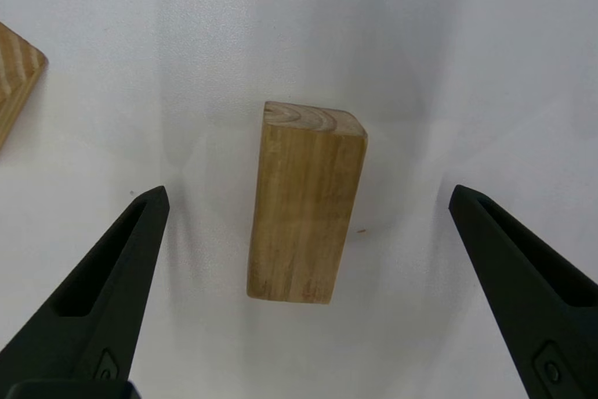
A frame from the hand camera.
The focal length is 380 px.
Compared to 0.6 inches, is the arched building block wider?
Yes.

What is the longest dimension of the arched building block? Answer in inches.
2.5 inches.

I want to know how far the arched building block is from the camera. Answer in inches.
4.3 inches.

